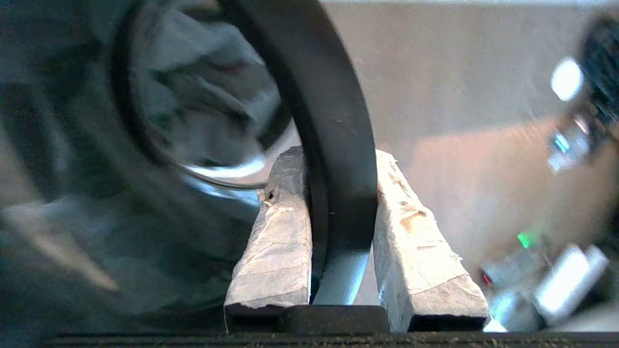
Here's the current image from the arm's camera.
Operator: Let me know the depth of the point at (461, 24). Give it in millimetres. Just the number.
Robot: 913
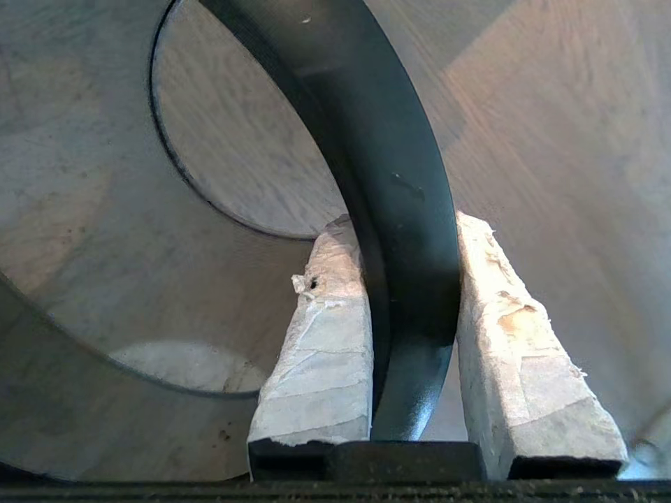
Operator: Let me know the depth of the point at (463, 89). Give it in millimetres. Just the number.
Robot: 724
